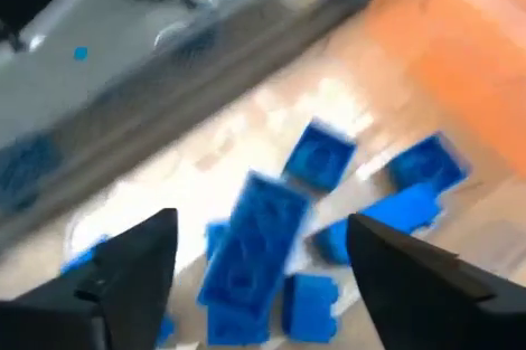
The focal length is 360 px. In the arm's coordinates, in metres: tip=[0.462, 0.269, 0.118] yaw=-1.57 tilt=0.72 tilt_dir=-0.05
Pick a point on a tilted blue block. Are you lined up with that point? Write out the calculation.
Tilted blue block: pixel (255, 249)
Where the gripper would land if it went straight down: (247, 264)
Offset right in the image ~ 0.004 m
Offset up in the image ~ 0.007 m
Image right, in the arm's axes = (cos(yaw), sin(yaw)) = (cos(-1.57), sin(-1.57)) = (0.001, -1.000)
Image up, in the arm's axes = (-sin(yaw), cos(yaw)) = (1.000, 0.001)
Move = offset right * image right + offset up * image up = 0.004 * (0.001, -1.000) + 0.007 * (1.000, 0.001) = (0.007, -0.004) m
Target = tip + move = (0.462, 0.269) + (0.007, -0.004) = (0.469, 0.265) m
Distance to move = sqrt(0.007**2 + (-0.004)**2) = 0.008 m
Lined up (within 0.02 m)? 0.008 < 0.02, so yes
